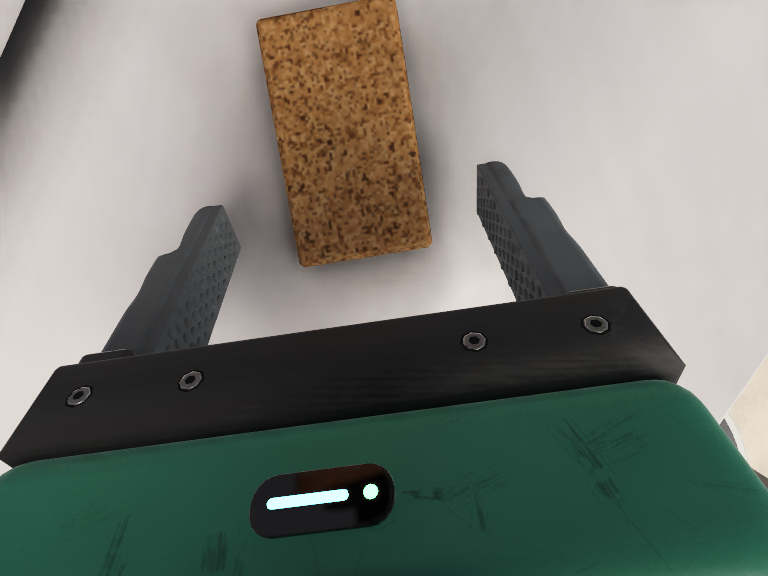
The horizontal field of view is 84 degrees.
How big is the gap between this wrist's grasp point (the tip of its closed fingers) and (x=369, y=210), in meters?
0.030

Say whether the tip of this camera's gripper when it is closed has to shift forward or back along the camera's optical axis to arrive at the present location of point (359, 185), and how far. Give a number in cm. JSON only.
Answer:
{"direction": "forward", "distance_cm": 2.9}

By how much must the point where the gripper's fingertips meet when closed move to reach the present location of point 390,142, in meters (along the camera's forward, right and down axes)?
(0.026, 0.015, -0.034)

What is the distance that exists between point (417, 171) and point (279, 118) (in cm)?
6.5

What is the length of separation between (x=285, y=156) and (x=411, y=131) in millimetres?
57

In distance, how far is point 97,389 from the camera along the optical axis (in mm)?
77

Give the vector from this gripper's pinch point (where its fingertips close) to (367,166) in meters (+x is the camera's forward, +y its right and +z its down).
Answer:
(0.028, 0.004, -0.024)

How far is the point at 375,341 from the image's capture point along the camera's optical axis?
7.7 centimetres

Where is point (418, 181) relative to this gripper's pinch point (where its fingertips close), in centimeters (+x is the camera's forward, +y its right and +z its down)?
(2.8, 2.7, -1.7)

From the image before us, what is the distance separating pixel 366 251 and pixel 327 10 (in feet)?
0.343

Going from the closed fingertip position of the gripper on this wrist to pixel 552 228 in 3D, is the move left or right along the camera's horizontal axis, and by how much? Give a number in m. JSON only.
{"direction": "right", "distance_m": 0.058}

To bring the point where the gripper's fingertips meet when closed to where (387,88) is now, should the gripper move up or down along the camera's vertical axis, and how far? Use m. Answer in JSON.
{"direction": "up", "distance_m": 0.056}

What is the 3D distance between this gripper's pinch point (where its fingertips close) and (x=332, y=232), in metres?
0.034

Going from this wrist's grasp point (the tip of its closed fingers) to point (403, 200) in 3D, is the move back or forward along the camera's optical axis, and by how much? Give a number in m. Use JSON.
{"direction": "forward", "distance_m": 0.029}

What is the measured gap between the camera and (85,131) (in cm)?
21.9

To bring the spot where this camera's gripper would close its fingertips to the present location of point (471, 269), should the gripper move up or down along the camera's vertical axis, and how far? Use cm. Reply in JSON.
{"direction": "down", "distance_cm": 2.1}

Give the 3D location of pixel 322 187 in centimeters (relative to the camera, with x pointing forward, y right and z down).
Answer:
(19.1, -2.8, -4.5)

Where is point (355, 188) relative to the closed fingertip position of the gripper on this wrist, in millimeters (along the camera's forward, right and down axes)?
(29, -1, -14)

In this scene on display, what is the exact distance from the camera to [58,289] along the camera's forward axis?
0.229 meters

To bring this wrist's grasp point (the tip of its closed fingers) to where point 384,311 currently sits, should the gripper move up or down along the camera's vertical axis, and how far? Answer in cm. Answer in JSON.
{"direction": "down", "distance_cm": 4.3}
